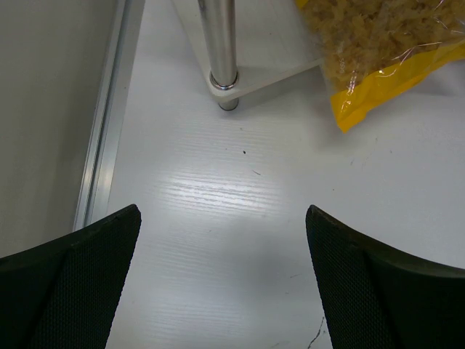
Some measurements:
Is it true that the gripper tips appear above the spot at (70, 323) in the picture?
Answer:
Yes.
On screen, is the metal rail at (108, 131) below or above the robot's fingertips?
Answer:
Above.
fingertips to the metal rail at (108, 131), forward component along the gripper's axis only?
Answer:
18.9 cm.
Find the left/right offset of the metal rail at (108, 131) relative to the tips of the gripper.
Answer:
Left 15.2 cm.
